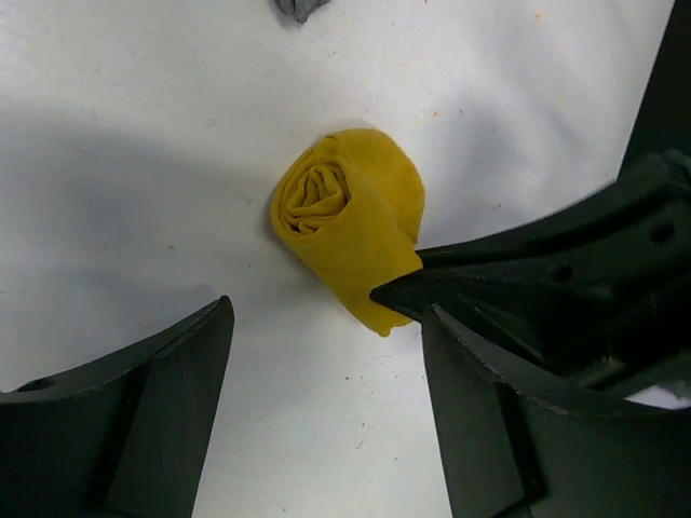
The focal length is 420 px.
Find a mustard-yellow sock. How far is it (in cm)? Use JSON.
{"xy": [351, 216], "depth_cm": 16.3}
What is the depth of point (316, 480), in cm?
25.0
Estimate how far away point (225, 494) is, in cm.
20.7
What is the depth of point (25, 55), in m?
0.117
